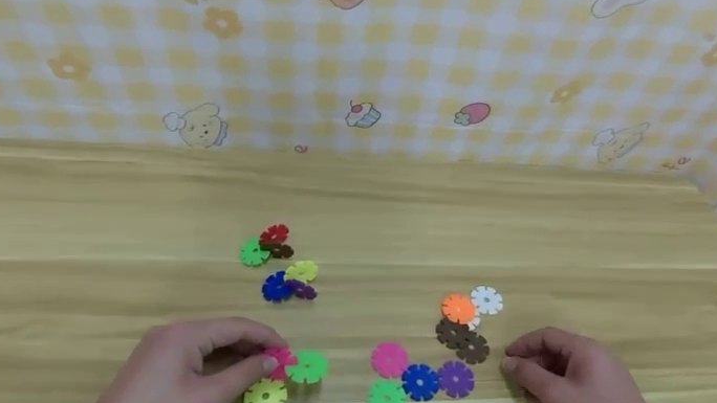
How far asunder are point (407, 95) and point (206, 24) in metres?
0.218

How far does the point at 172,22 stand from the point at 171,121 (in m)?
0.136

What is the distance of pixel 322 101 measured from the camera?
20.53 inches

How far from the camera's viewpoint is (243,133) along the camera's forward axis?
557mm

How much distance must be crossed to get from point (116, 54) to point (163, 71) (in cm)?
4.3

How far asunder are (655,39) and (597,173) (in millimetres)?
218

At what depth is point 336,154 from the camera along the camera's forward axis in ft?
1.934

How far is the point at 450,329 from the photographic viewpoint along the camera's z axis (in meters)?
0.461

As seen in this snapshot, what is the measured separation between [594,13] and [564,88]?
10.2cm

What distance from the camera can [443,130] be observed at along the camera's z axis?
1.854 ft

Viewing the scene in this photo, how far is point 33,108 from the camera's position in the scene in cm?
50.4

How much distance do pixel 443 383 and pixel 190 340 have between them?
22.0 cm

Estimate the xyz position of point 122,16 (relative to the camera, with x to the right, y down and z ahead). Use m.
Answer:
(-0.206, -0.181, 0.425)

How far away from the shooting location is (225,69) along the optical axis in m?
0.477

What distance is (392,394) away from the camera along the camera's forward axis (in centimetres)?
41.9

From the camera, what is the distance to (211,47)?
17.87 inches

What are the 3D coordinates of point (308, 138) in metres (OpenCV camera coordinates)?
(-0.059, -0.083, 0.569)

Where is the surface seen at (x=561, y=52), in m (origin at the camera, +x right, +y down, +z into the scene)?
(0.206, -0.168, 0.472)
